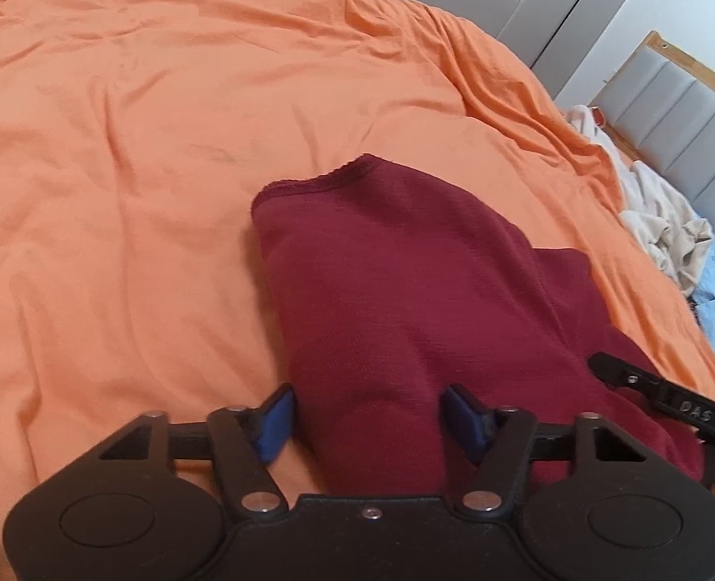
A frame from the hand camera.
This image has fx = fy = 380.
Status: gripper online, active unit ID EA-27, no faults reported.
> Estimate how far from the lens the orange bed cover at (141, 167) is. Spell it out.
Twenty-two centimetres
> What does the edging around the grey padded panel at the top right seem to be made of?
It seems to be made of wood.
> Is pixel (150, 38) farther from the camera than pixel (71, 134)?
Yes
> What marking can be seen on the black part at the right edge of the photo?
It has the letters "DAS" on it.
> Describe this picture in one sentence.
A robot gripper is over a dark red piece of clothing lying on an orange bed cover, with more fabric and a padded headboard in the background.
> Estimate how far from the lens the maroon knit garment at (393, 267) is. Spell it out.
Nineteen centimetres
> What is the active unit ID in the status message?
The active unit ID is EA-27.
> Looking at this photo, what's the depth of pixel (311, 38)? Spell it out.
Fifty-six centimetres
